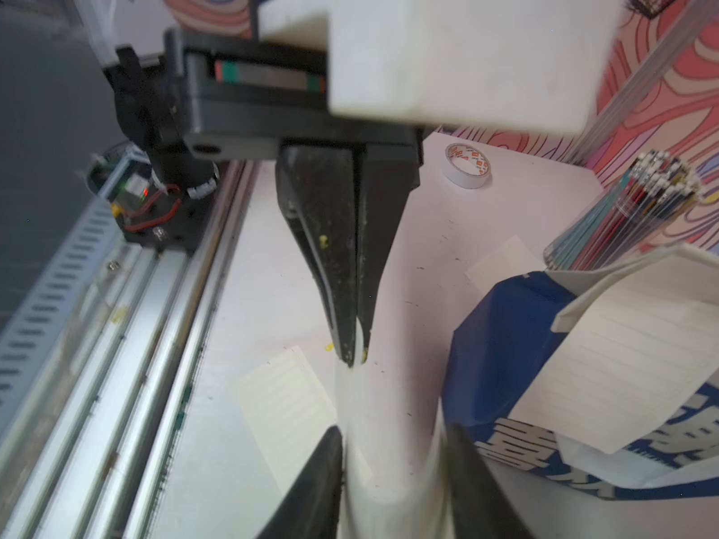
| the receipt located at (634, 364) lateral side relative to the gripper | right |
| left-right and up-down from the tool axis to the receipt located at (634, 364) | right: 13.0 centimeters, down: 3.1 centimeters |
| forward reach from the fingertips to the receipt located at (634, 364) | 6.6 centimeters |
